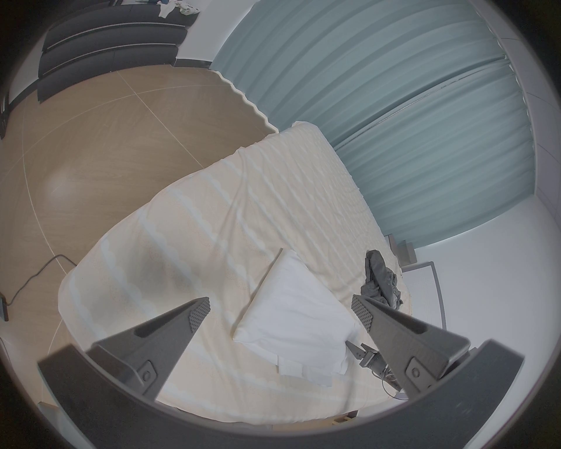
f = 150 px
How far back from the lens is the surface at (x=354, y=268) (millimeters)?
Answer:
Approx. 610 mm
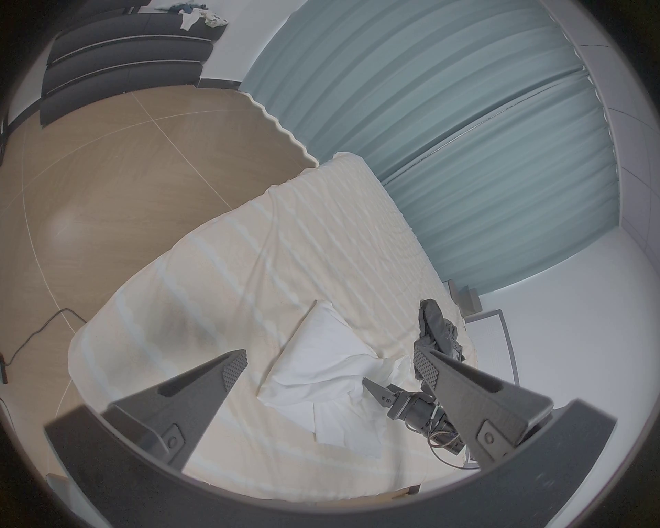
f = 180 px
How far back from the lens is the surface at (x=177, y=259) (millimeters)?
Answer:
Approx. 214 mm
